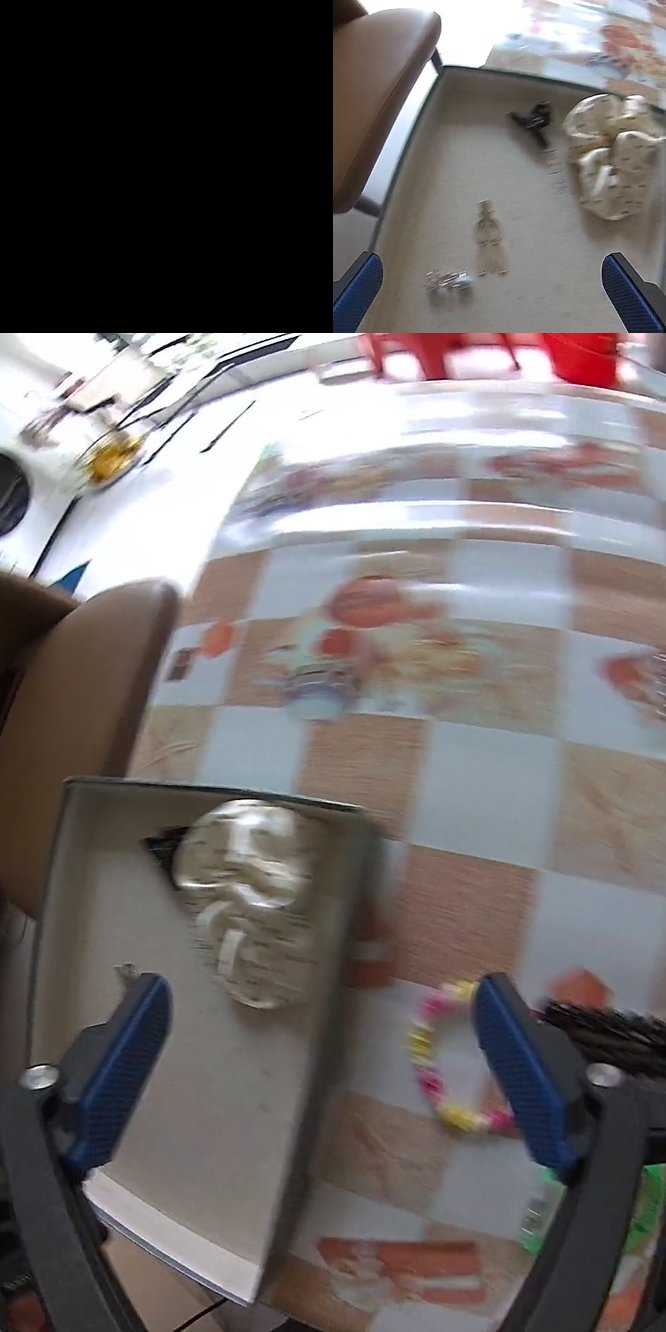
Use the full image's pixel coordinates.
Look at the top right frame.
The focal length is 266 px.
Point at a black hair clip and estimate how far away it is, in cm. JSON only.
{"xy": [533, 121], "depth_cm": 21.5}
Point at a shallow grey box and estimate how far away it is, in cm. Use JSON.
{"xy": [419, 125], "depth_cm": 21.0}
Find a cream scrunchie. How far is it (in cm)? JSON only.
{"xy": [614, 156], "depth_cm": 18.8}
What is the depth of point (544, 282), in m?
0.187
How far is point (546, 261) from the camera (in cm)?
19.2
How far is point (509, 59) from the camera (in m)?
0.265
